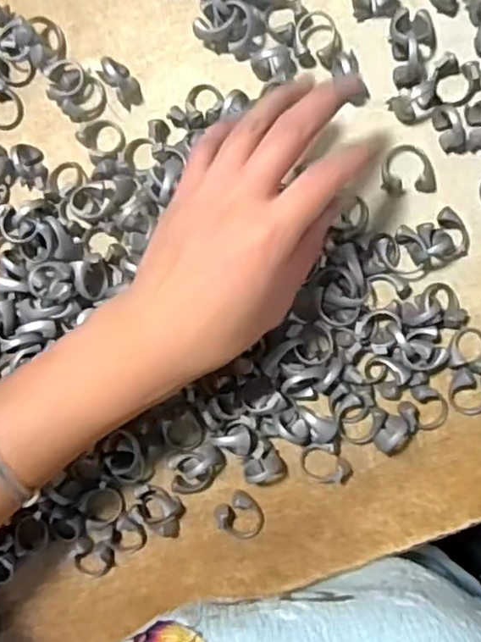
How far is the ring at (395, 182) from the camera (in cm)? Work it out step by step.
Opposite edges: (381, 170), (434, 170)
Physical size: about 2.8 cm
Size in pixels = 434 - 381 = 53 px
Focal length: about 650 px
Distance = focal length * physical size / size in pixels = 650 * 2.8 / 53 = 34.3 cm
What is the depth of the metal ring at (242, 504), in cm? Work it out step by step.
Opposite edges: (223, 503), (252, 537)
Physical size: about 2.5 cm
Size in pixels = sqrt((252 - 223)^2 + (537 - 503)^2) = 45 px
Distance = focal length * physical size / size in pixels = 650 * 2.5 / 45 = 36.1 cm
